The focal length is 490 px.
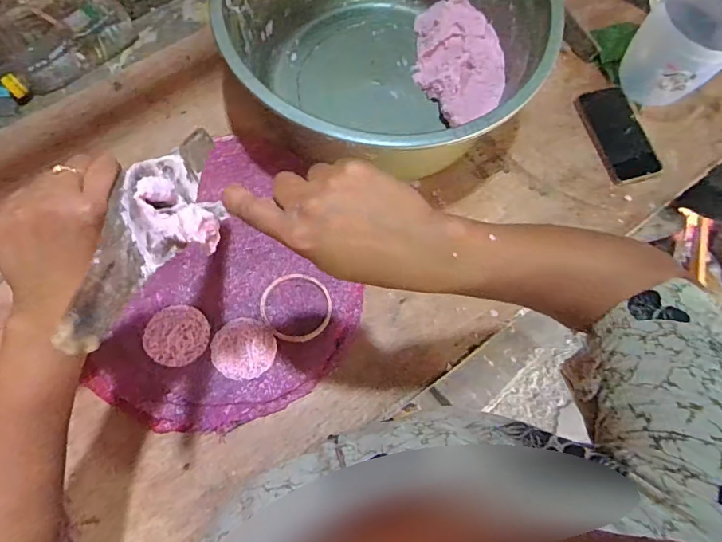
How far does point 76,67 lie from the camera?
82.3 centimetres

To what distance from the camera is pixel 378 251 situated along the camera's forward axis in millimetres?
314

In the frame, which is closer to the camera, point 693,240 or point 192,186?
point 192,186

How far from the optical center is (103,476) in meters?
0.554

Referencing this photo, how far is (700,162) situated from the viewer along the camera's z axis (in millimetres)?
719

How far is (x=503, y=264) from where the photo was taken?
1.100 ft

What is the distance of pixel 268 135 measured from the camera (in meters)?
0.728

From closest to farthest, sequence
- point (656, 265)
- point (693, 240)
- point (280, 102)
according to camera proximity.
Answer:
1. point (656, 265)
2. point (280, 102)
3. point (693, 240)

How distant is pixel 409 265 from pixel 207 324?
37.8cm

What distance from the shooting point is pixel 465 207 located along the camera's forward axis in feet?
2.292

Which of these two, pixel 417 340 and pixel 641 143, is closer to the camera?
pixel 417 340

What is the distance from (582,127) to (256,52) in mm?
489

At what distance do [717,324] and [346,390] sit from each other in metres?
0.390

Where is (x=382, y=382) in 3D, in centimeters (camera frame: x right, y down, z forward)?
(2.6, 13.8, 60.6)

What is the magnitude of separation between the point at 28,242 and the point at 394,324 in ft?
1.369

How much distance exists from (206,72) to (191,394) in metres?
0.479

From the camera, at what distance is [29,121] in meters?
0.705

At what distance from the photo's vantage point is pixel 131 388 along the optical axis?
0.587 meters

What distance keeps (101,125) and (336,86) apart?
34.8cm

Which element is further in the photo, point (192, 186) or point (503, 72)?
point (503, 72)

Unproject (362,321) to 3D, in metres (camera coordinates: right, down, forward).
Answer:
(0.003, 0.066, 0.639)

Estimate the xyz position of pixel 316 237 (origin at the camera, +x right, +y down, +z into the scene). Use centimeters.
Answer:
(-2.8, -2.1, 31.0)

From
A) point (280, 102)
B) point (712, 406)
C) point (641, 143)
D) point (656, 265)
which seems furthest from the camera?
point (641, 143)
